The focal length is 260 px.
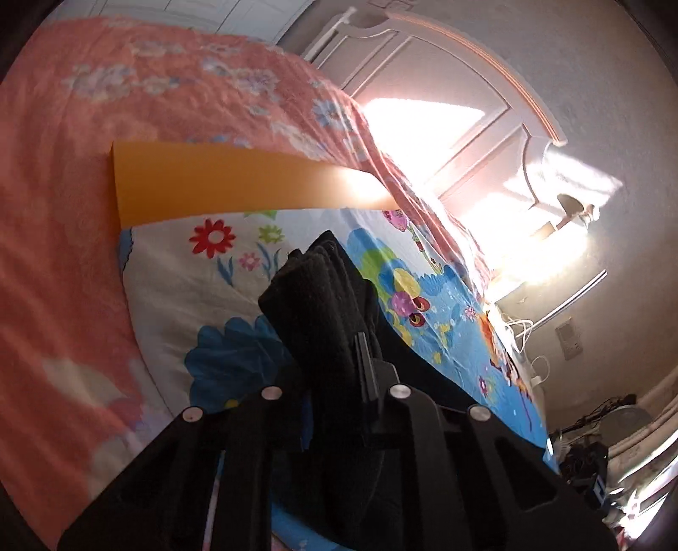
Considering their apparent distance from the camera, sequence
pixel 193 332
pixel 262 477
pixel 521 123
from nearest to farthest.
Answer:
pixel 262 477 < pixel 193 332 < pixel 521 123

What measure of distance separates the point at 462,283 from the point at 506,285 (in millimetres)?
431

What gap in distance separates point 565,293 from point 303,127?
3.406 feet

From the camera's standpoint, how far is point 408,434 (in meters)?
0.06

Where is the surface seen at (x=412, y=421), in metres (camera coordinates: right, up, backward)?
(0.020, -0.040, -0.066)

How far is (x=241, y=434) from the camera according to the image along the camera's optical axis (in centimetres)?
6.0

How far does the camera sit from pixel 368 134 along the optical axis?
2.488ft

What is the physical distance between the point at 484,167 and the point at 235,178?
87.7cm

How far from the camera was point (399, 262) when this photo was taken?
450 millimetres

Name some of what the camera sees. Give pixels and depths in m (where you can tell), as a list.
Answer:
- white headboard (445, 85): 0.769 m
- pants (314, 297)
- pink flowered blanket (127, 93)
- orange strip (212, 182): 0.262 m

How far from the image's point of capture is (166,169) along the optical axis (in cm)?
22.6

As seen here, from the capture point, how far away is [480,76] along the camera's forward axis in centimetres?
67.6

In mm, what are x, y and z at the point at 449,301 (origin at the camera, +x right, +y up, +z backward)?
(220, -42, -501)

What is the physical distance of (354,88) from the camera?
3.221 feet

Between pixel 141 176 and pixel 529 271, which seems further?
pixel 529 271

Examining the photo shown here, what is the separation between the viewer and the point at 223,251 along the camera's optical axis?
222 mm

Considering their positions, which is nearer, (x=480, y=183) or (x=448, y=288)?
(x=448, y=288)

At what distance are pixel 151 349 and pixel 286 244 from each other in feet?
0.58
